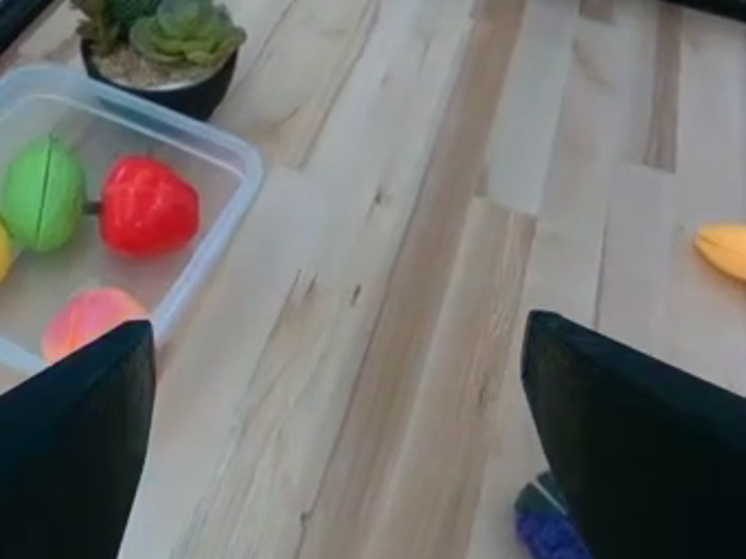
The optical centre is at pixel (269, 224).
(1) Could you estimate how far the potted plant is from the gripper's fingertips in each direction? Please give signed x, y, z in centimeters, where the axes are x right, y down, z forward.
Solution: (-8.0, -14.0, 33.7)
